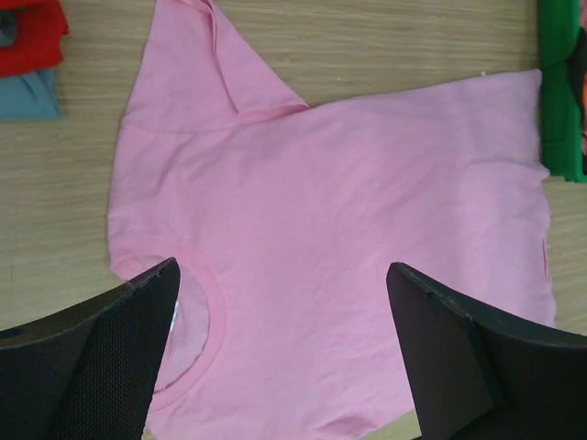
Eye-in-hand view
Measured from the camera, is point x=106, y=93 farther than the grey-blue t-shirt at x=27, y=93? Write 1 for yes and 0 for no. 1
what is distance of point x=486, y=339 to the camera It's 0.076 m away.
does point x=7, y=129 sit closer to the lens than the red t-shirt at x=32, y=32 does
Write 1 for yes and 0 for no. 0
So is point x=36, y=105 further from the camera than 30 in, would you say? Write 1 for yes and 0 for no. 0
